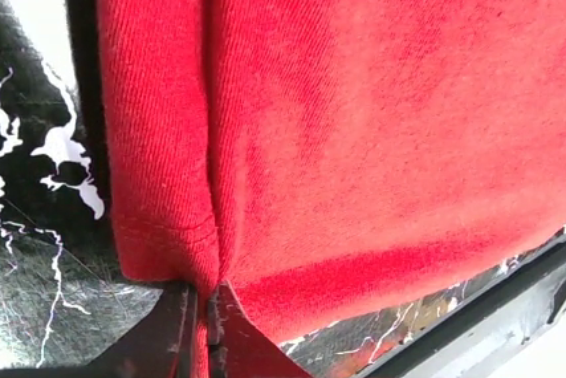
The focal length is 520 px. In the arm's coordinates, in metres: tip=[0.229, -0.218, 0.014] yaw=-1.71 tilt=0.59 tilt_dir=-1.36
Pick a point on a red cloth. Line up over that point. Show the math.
Red cloth: pixel (369, 96)
Spot straight below the gripper: (203, 286)
Error right in the picture: about 0.048 m
Error up in the picture: about 0.050 m
Picture right, in the arm's axes = (cos(yaw), sin(yaw)) = (cos(-1.71), sin(-1.71)) = (-0.139, -0.990)
Picture up, in the arm's axes = (-sin(yaw), cos(yaw)) = (0.990, -0.139)
Move = error right * picture right + error up * picture up = 0.048 * (-0.139, -0.990) + 0.050 * (0.990, -0.139) = (0.043, -0.054) m
Target = tip + move = (0.229, -0.218) + (0.043, -0.054) = (0.272, -0.272) m
Distance to move = sqrt(0.043^2 + (-0.054)^2) = 0.069 m
Lined up before the move (within 0.02 m)? 0.069 >= 0.02, so no
